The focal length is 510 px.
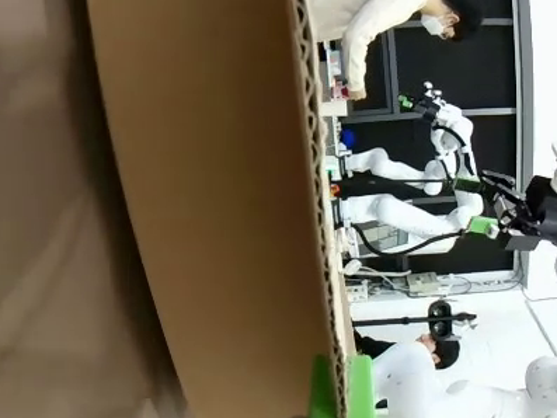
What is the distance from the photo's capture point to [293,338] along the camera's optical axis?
19.9 centimetres

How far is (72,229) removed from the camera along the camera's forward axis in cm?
22.9

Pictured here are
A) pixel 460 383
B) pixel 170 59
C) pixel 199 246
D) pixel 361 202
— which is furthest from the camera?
pixel 361 202

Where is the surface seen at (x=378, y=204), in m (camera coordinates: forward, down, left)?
(2.131, -0.023, -0.421)

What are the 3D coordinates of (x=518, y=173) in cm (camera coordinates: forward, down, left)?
(460.3, -38.3, -233.7)

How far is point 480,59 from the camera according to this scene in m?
4.387

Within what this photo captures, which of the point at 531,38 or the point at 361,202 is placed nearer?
the point at 361,202

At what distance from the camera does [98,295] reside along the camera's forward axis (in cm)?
24.7

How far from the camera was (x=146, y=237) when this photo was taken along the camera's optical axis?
209mm

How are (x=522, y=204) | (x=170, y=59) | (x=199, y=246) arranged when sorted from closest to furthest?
(x=170, y=59)
(x=199, y=246)
(x=522, y=204)

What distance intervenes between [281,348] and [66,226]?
11.4cm

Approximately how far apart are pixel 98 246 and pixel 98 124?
0.211ft

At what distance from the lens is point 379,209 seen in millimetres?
2131

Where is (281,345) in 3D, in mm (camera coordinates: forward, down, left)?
(203, 56, -1)

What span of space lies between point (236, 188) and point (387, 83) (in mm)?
4742

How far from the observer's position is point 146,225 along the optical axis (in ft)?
0.678

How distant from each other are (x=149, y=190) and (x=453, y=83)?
4793 millimetres

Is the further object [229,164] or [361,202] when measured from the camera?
[361,202]

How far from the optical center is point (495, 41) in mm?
4292

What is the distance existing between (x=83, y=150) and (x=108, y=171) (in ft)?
0.091

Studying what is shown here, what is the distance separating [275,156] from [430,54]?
15.591ft

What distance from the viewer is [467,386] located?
0.970 metres

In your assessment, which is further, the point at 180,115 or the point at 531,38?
the point at 531,38
